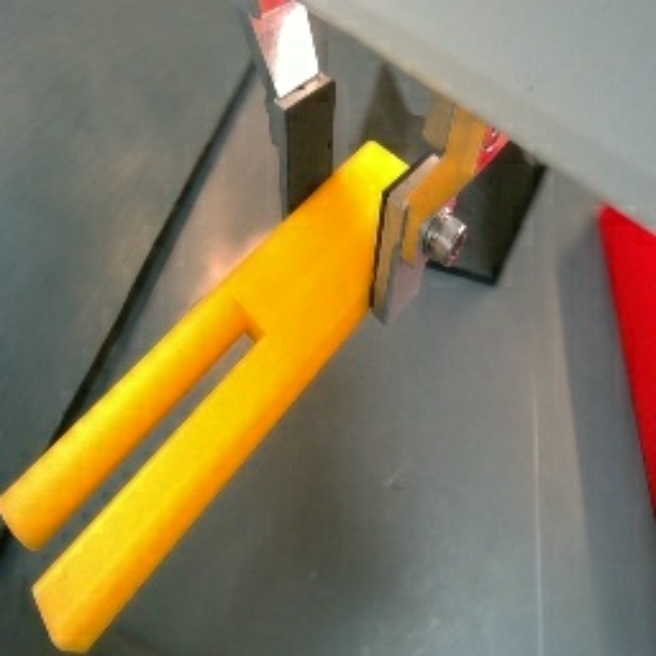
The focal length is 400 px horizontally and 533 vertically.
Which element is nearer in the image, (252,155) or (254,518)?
(254,518)

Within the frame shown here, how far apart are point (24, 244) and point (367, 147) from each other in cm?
18.7

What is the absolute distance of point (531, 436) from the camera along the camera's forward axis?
0.731 ft

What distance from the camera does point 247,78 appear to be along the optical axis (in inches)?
14.43

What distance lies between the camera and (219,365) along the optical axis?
237 mm

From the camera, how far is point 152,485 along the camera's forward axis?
0.102m

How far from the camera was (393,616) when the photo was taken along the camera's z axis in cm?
18.3

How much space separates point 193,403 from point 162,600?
0.076m

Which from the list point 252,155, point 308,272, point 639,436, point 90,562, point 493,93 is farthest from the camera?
point 252,155

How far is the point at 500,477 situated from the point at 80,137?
0.286 m

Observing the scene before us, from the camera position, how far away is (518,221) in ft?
0.765

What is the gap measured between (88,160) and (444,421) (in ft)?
0.798

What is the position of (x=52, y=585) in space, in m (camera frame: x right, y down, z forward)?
(-0.063, 0.045, 0.093)

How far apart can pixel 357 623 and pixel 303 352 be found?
0.117 metres

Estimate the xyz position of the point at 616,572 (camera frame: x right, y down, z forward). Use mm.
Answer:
(144, 88, 193)

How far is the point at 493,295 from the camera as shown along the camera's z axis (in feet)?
0.869

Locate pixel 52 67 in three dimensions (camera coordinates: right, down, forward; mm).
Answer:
(-161, -118, 239)

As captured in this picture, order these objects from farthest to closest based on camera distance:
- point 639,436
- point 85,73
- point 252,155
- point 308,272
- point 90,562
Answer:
point 252,155, point 85,73, point 639,436, point 308,272, point 90,562

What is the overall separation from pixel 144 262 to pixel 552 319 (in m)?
0.265

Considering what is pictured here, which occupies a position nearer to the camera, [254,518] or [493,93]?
[493,93]

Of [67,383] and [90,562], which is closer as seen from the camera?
[90,562]

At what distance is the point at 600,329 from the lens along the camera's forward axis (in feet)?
0.837

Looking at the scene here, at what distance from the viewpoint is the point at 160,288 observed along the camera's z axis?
26.2cm
